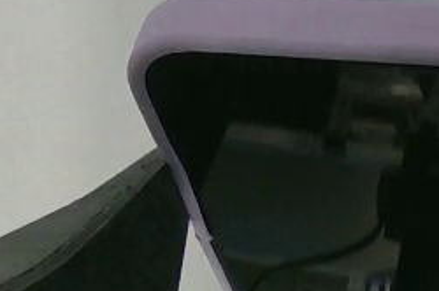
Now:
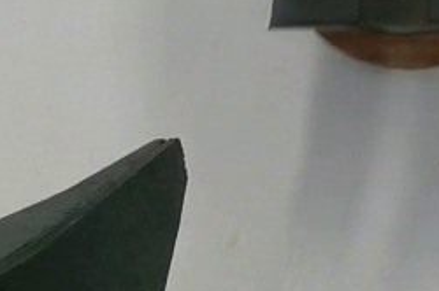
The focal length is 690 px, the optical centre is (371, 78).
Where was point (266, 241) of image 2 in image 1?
out of view
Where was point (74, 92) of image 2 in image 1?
out of view
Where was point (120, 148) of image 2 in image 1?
out of view
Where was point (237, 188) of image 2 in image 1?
out of view
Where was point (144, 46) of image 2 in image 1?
out of view
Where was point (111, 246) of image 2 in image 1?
on the gripper
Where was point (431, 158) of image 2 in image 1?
out of view
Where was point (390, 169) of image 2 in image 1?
out of view
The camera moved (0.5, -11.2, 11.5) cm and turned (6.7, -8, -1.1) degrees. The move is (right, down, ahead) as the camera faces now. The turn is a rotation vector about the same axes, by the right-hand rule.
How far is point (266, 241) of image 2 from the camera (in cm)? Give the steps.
Same point in image 1: out of view, so can't triangulate
Depth ≈ 23.7 cm
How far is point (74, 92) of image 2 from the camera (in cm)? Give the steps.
Same point in image 1: out of view, so can't triangulate
Depth ≈ 24.8 cm
